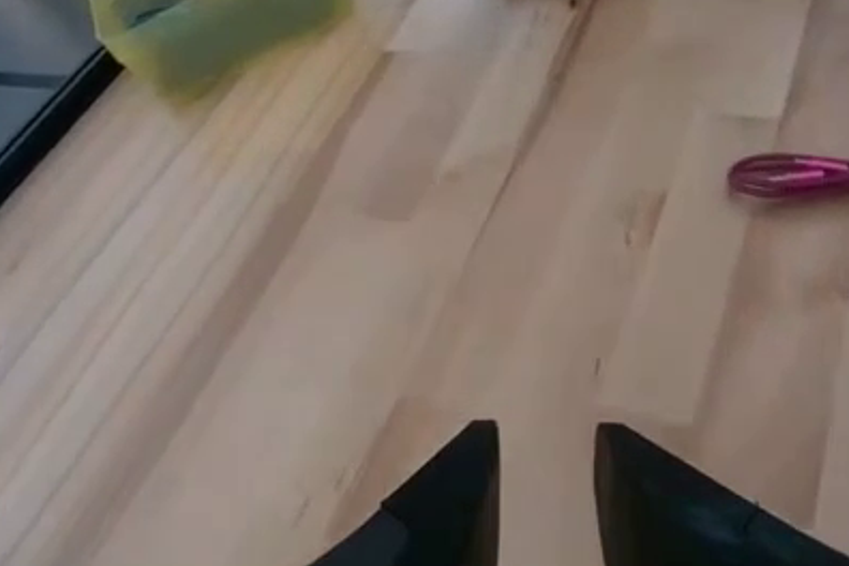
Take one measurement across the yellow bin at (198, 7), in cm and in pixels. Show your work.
Actual span ≈ 18.1 cm
Edge pixels: (93, 21), (333, 21)
Span in the image = 333 − 93 = 240 px
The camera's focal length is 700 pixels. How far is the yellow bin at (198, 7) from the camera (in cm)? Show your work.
Depth = focal length × actual span ÷ span in the image = 700 × 18.1 ÷ 240 = 52.8 cm
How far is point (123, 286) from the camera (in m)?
0.43
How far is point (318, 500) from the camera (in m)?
0.32
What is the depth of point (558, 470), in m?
0.30
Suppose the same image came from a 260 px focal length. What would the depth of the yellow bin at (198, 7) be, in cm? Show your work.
Depth = focal length × actual span ÷ span in the image = 260 × 18.1 ÷ 240 = 19.6 cm
